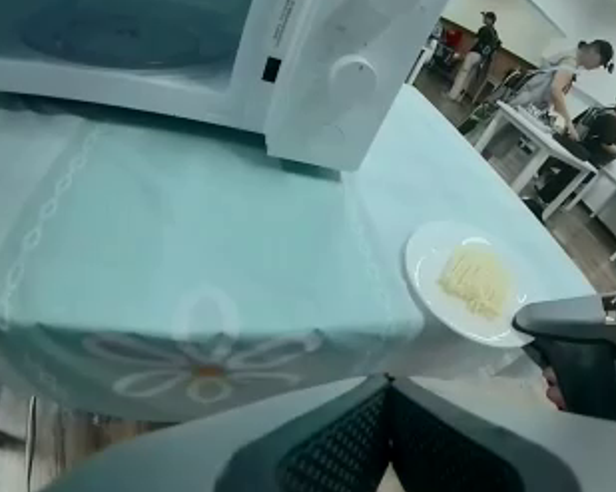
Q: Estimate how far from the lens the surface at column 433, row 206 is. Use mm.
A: The surface at column 433, row 206 sits about 348 mm away.
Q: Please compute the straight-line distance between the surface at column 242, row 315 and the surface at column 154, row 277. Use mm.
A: Just about 58 mm.
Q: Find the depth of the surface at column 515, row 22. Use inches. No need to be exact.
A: It's about 122 in away.
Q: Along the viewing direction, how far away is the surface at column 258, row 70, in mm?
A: It's roughly 243 mm from the lens.
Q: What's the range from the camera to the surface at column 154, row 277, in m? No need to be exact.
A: Close to 0.18 m.
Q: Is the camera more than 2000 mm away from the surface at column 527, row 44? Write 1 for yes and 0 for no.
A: 1
